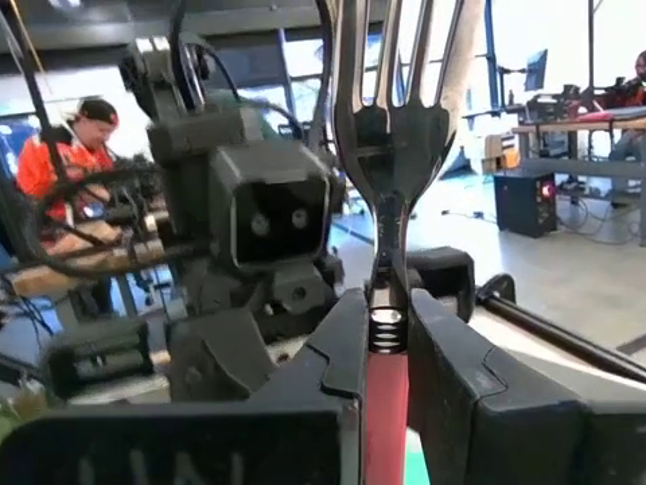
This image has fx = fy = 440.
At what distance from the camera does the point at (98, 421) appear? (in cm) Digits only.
3.7
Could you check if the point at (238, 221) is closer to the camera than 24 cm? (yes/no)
yes
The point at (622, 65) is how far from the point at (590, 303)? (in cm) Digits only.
283.7
